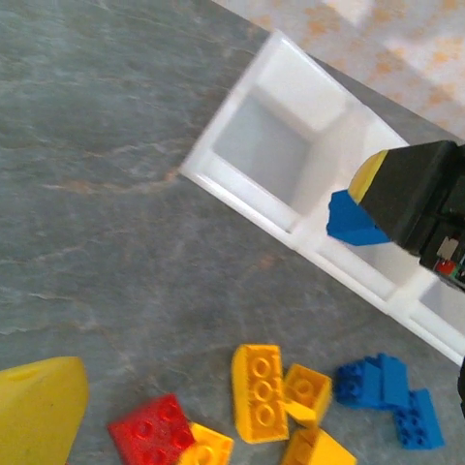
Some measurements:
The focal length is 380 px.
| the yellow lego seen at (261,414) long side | 6.4 cm. |
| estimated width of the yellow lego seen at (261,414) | 3.6 cm. |
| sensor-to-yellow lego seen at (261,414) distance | 26.7 cm. |
